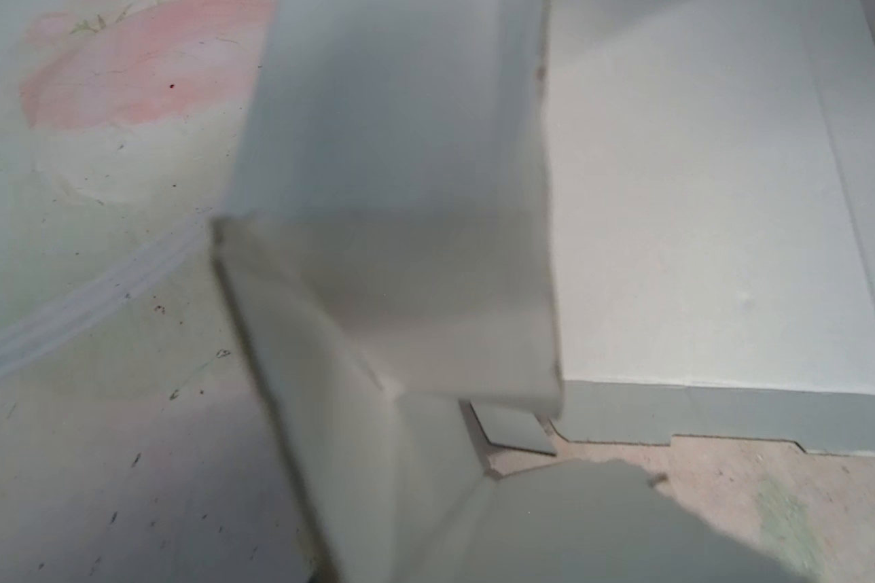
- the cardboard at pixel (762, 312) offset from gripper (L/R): 11.0 cm right
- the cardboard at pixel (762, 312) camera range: 17.4 cm
